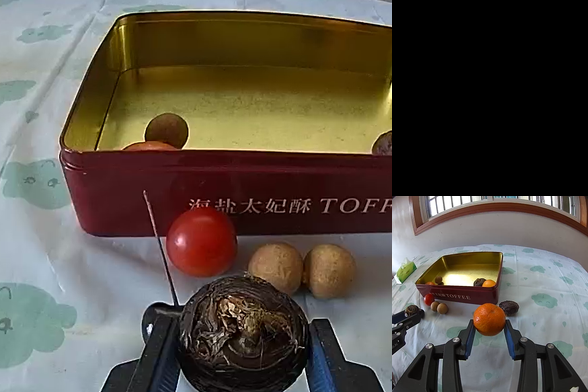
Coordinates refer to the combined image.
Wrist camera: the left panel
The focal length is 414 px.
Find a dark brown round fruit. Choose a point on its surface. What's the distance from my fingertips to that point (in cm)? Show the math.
Where the fingertips would meet: at (240, 328), depth ≈ 13.1 cm
Dark brown round fruit: at (242, 348), depth ≈ 10.3 cm
Ahead = object depth - fingertip depth = 10.3 - 13.1 = -2.8 cm
Right of the fingertips ≈ 0.1 cm
Down from the fingertips ≈ -0.2 cm
Distance = sqrt(ahead^2 + right^2 + down^2) = sqrt((-2.8)^2 + 0.1^2 + (-0.2)^2) = 2.8 cm
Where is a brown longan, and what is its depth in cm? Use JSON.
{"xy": [167, 130], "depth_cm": 22.6}
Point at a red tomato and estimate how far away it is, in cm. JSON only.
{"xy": [202, 241], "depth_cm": 17.0}
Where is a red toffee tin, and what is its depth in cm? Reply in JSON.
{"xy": [286, 203], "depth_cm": 18.9}
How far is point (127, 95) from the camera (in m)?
0.285
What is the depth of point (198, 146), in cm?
25.0
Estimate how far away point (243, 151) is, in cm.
17.0
